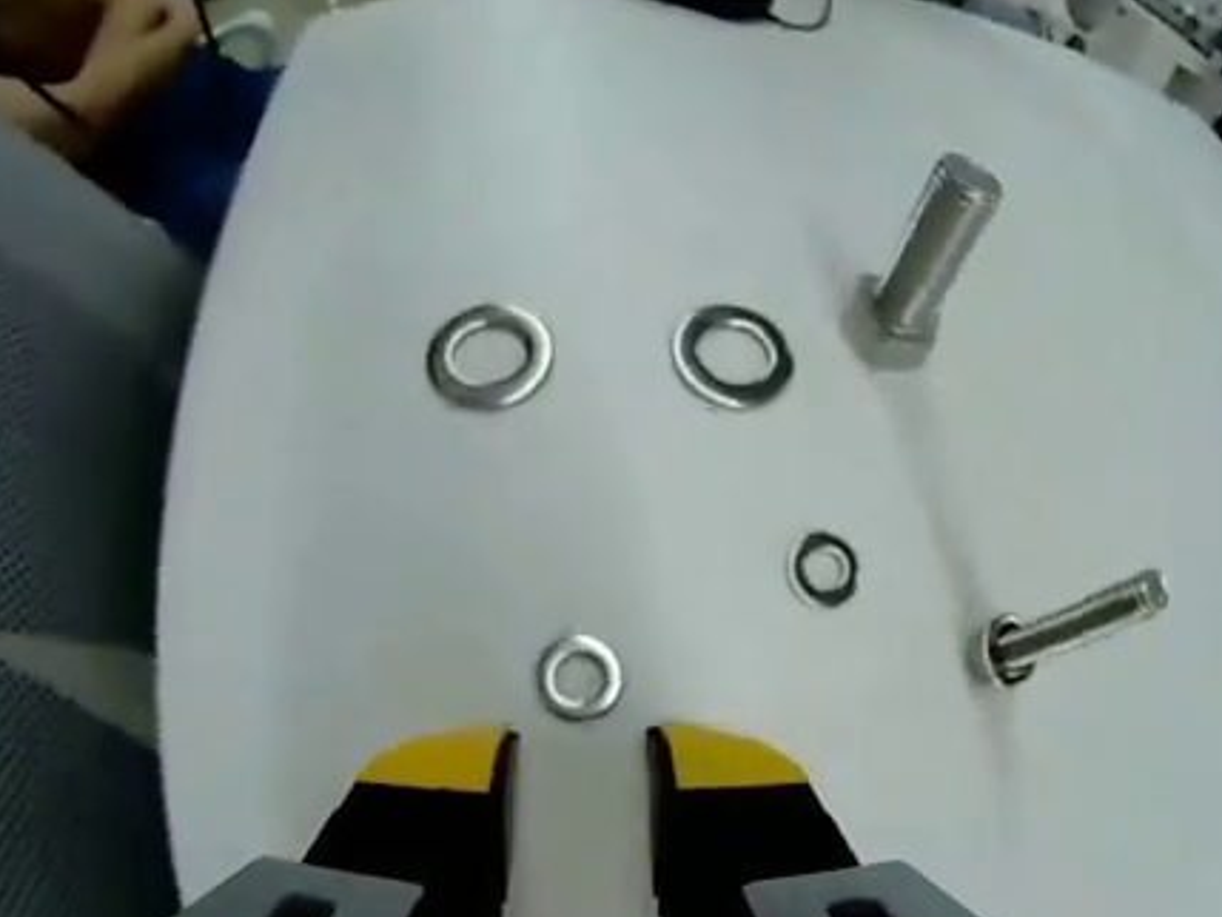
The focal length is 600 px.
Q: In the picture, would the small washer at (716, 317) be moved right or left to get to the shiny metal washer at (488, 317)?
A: Left
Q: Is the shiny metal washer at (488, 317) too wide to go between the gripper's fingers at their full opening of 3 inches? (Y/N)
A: N
